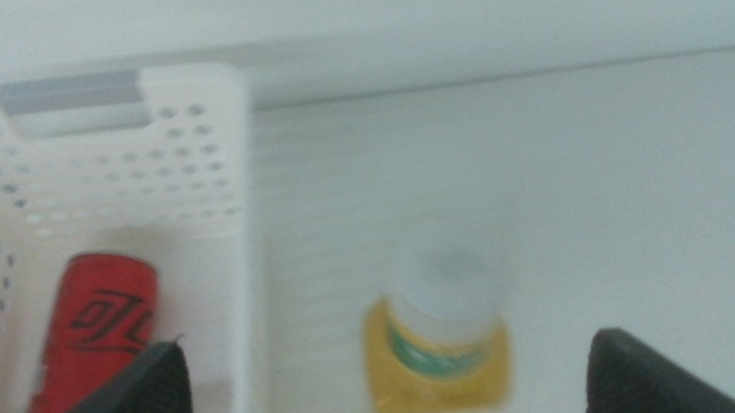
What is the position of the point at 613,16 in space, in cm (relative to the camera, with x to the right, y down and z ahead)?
(17.8, -13.7, 47.2)

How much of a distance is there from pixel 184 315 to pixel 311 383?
0.092 m

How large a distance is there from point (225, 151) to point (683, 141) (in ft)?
1.071

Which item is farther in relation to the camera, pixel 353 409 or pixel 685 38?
pixel 685 38

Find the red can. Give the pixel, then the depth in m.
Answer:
(91,334), 0.354 m

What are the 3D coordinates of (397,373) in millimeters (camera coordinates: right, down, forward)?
(12, 66, 254)

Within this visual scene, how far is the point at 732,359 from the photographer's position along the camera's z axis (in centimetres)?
39.1

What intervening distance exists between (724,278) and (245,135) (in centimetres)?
31.7

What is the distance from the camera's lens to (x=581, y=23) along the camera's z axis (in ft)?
1.557

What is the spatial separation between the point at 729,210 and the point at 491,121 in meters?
0.175

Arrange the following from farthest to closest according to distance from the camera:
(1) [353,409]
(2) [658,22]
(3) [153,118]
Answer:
(2) [658,22] > (1) [353,409] > (3) [153,118]

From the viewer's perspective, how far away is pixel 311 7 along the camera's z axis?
16.99 inches

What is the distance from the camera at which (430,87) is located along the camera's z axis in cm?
51.2

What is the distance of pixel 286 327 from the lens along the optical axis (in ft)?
1.355

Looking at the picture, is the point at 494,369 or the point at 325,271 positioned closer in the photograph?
the point at 494,369

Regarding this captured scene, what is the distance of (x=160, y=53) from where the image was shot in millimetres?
450

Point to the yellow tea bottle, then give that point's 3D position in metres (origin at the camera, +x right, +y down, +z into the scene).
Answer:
(439, 357), at (0.025, 0.052, 0.224)

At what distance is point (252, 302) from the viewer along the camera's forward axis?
0.273 m

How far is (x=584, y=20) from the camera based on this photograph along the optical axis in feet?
1.554
